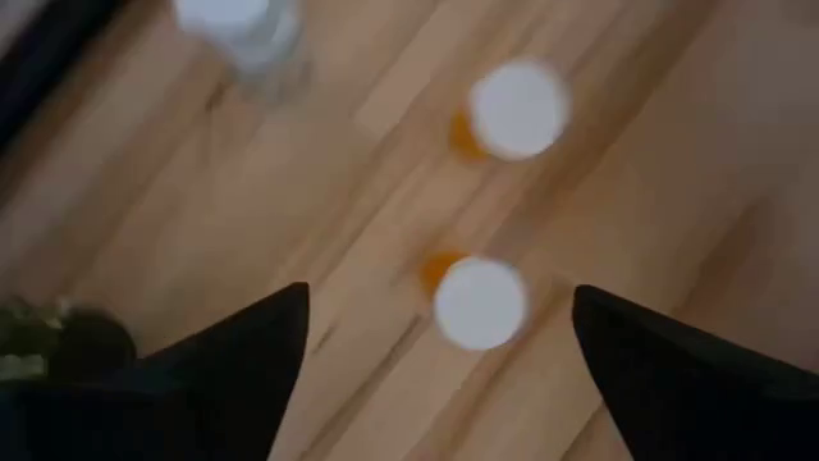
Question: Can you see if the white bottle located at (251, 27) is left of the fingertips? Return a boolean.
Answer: true

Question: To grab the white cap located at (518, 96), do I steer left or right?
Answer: Right, judging by the image.

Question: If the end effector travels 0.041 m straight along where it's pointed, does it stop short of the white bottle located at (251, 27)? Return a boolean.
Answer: true

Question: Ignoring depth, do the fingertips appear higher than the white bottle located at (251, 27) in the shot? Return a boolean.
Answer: False.

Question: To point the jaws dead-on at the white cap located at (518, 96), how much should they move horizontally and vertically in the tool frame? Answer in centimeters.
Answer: The sideways and vertical offset from the gripper's axis to the white cap located at (518, 96) is 3.9 cm to the right and 5.0 cm up.

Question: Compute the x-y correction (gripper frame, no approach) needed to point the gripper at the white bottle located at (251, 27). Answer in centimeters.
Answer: Go 7.4 cm to the left and 7.7 cm up.

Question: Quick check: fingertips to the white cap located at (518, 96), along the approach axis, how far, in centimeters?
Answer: About 10.6 cm, forward only.

